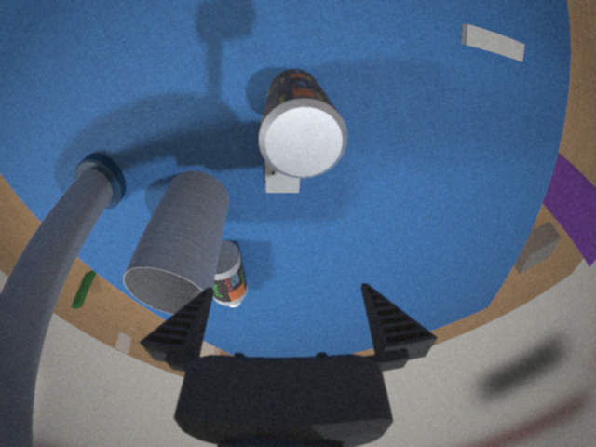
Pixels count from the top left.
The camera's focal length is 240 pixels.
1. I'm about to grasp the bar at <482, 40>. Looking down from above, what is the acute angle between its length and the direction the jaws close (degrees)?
5°
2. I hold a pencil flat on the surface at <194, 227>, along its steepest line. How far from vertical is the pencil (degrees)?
1°
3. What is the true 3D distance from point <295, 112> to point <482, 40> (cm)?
27 centimeters
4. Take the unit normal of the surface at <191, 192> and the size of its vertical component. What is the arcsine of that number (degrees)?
1°
